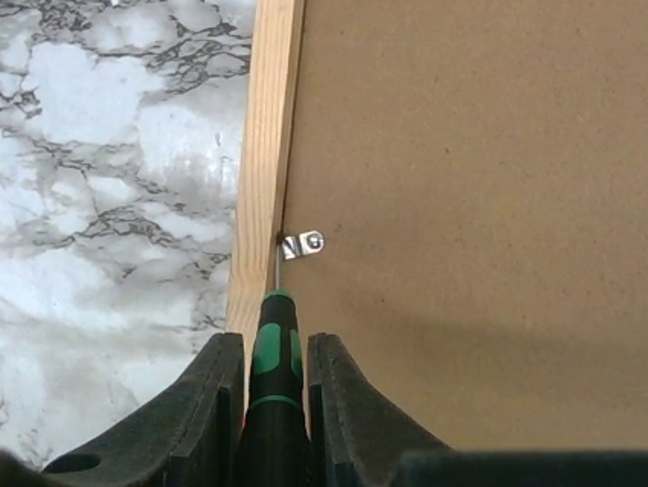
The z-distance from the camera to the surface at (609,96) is 0.192 m.
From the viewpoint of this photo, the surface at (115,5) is 0.243 m away.
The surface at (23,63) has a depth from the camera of 0.255 m.
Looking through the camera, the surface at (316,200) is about 0.216 m away.
